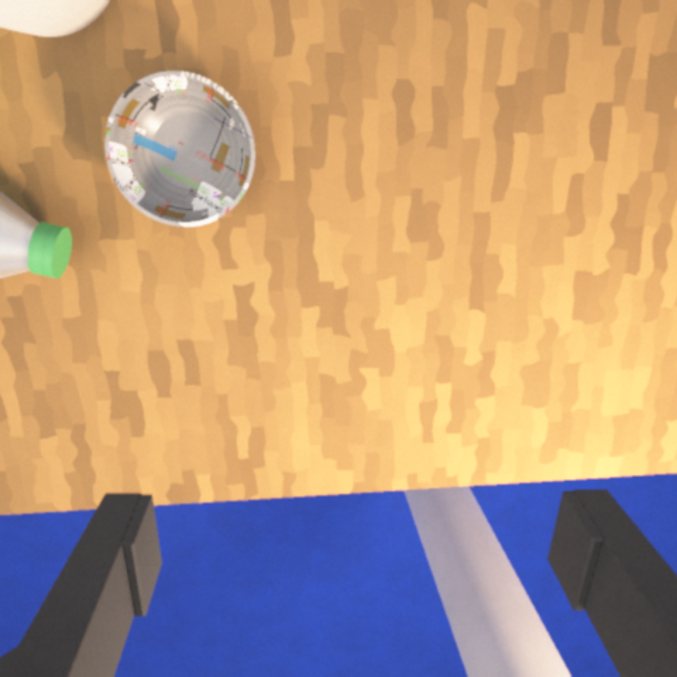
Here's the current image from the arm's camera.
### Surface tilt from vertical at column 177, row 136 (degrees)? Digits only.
90

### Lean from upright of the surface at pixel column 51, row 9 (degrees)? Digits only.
4

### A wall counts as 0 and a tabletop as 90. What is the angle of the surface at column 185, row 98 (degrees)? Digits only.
46

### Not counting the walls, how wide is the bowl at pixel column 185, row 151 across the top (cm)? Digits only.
8

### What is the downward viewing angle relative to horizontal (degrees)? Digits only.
71

